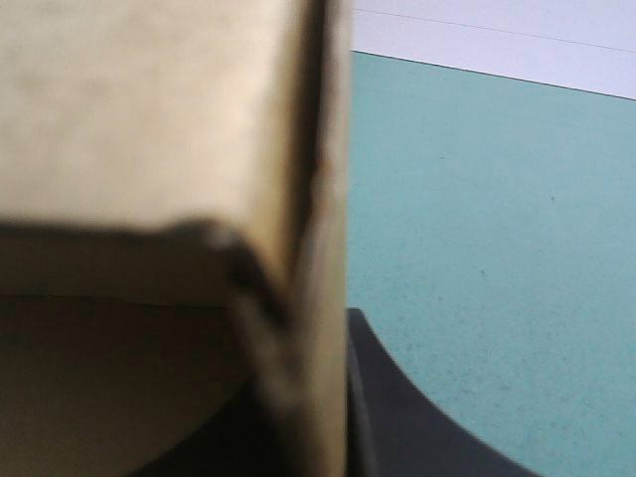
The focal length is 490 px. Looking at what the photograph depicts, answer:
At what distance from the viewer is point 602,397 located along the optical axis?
0.256 metres

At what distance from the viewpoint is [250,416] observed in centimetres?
7.5

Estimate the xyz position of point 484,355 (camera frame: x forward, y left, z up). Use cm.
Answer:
(26.6, -9.0, -7.5)

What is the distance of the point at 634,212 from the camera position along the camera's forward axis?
34.4 centimetres

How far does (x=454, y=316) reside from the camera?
28.0 centimetres

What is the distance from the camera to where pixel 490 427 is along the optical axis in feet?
0.792

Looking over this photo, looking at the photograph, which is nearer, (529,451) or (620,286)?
(529,451)

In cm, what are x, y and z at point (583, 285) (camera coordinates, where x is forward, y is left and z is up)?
(30.1, -16.2, -4.3)

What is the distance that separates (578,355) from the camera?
0.271 meters

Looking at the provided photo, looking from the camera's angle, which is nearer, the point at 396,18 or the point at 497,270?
the point at 497,270

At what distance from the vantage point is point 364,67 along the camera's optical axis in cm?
43.2

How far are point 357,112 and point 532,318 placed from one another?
19.9cm

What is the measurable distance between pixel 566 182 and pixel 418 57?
6.88 inches

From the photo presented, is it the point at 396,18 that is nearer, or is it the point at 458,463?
the point at 458,463

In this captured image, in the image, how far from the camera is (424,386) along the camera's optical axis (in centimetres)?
25.2

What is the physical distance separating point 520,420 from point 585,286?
0.335 ft

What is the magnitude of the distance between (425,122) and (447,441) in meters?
0.346

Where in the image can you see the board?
[148, 119]
